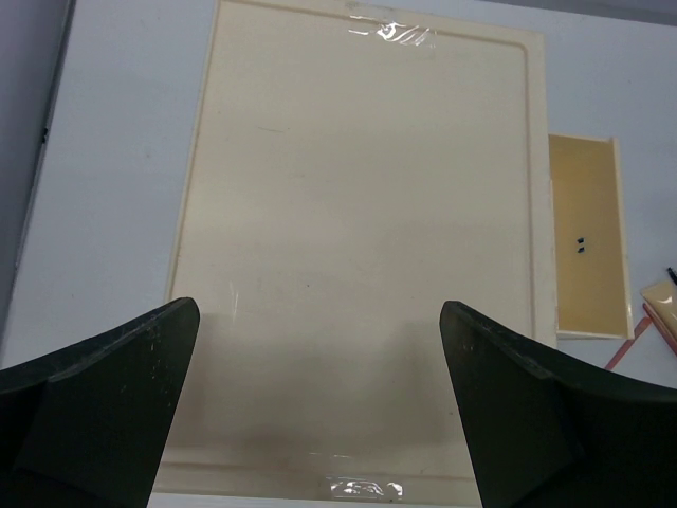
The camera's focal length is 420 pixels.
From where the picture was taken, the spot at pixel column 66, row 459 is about 76 mm away.
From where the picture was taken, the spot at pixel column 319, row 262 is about 182 mm away.
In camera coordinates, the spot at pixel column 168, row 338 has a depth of 123 mm.
